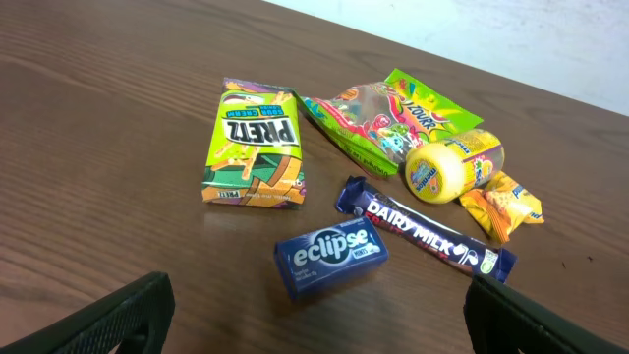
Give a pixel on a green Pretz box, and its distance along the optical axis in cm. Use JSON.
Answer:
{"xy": [254, 146], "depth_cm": 26.5}

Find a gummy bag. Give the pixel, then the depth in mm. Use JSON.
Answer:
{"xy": [378, 117], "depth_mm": 342}

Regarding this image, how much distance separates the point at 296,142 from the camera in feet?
0.922

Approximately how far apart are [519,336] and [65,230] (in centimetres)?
26.4

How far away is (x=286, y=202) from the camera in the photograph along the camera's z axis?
258 millimetres

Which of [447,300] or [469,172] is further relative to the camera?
[469,172]

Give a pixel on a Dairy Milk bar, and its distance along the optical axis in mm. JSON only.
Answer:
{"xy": [423, 234], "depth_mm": 257}

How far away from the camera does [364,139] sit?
31.0cm

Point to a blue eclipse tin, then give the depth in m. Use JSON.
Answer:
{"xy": [329, 258], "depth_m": 0.222}

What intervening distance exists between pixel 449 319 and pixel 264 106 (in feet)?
0.778

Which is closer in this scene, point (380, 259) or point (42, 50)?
point (380, 259)

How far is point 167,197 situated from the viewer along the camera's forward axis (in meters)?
0.253

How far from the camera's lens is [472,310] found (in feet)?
0.301

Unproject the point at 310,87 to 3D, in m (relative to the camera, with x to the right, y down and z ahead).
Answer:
(-0.009, -0.114, 0.404)

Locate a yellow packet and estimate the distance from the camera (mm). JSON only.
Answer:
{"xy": [502, 205], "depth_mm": 276}

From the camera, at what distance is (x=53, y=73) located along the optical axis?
322 millimetres

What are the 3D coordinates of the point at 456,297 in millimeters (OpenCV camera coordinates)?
(109, 94, 248)

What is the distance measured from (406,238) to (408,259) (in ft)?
0.055

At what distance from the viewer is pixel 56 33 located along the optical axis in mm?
368

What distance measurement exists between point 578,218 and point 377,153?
0.787 feet

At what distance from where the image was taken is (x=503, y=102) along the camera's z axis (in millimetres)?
493

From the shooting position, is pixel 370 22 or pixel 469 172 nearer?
pixel 469 172
